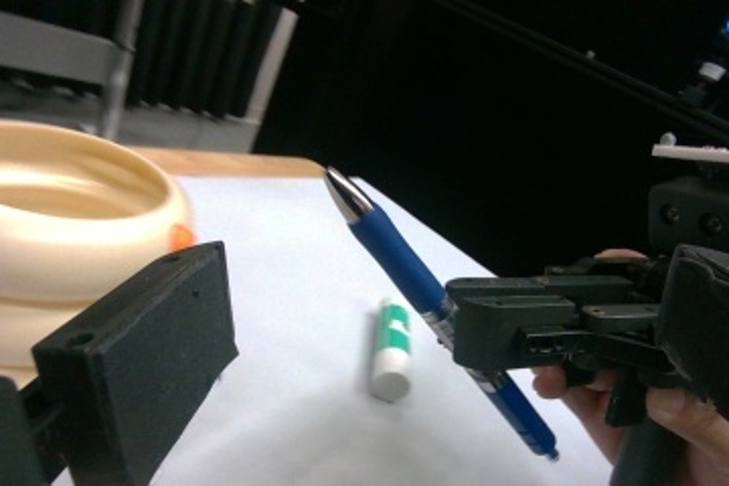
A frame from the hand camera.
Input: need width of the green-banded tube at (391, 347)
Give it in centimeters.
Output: 2.7 centimeters.
